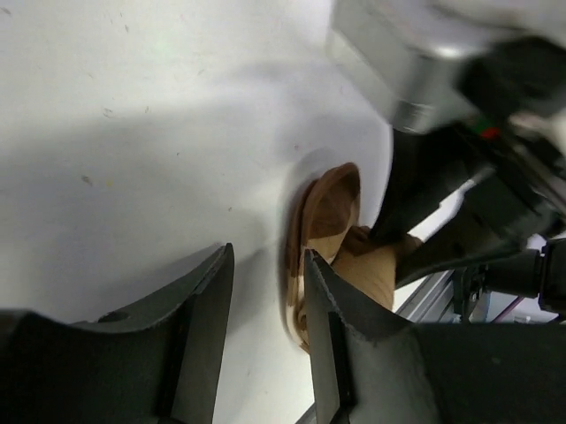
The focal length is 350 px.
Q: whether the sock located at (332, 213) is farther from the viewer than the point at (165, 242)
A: yes
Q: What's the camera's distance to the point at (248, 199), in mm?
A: 168
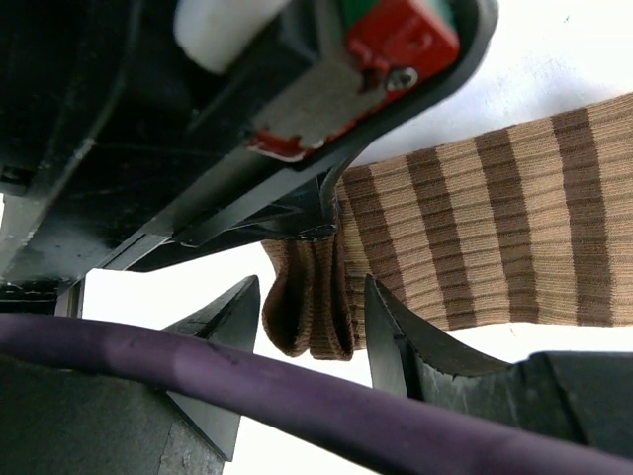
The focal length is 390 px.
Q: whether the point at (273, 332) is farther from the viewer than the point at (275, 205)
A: yes
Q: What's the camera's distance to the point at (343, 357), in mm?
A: 159
